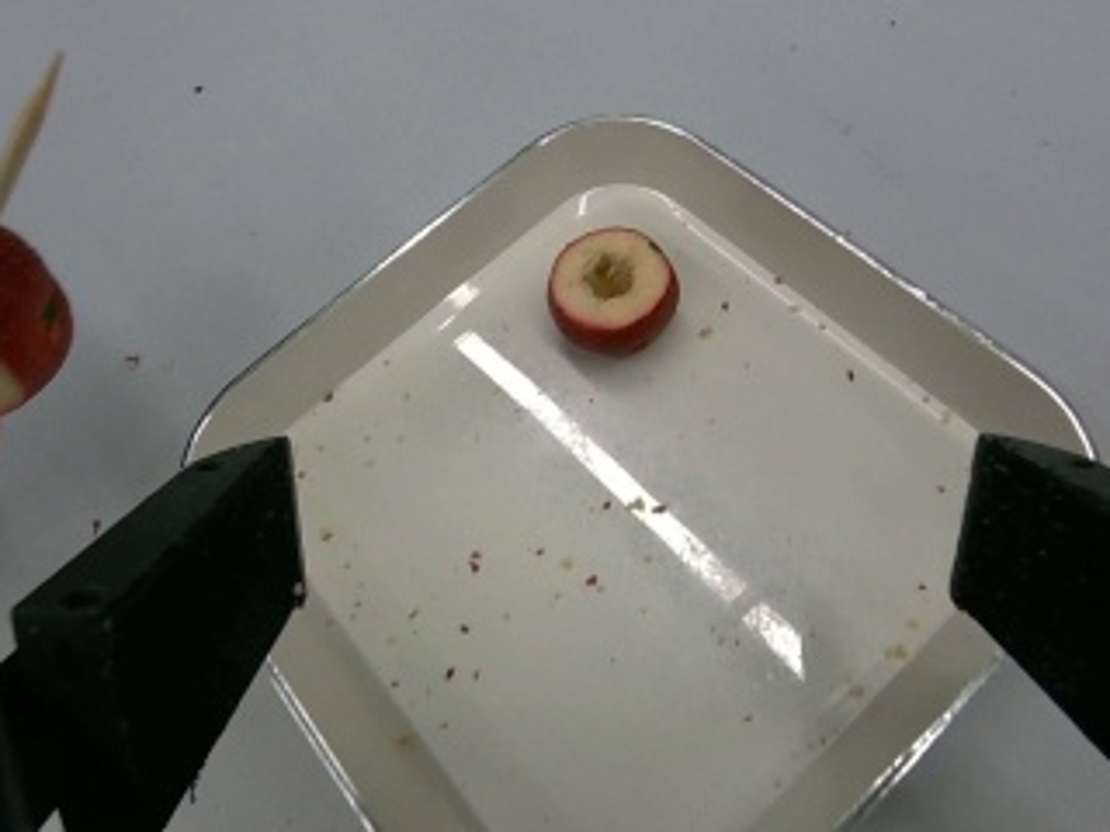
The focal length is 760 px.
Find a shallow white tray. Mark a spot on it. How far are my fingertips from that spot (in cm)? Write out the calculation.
Where the fingertips would meet: at (616, 459), depth ≈ 11.2 cm
Shallow white tray: at (626, 632), depth ≈ 15.5 cm
Forward = object depth - fingertip depth = 15.5 - 11.2 = 4.3 cm
Right of the fingertips ≈ 0.5 cm
Down from the fingertips ≈ 3.8 cm
Straight-line distance = √(forward² + right² + down²) = √(4.3² + 0.5² + 3.8²) = 5.8 cm
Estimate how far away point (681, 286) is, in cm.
18.6
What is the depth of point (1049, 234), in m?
0.18
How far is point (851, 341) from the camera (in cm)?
17.4
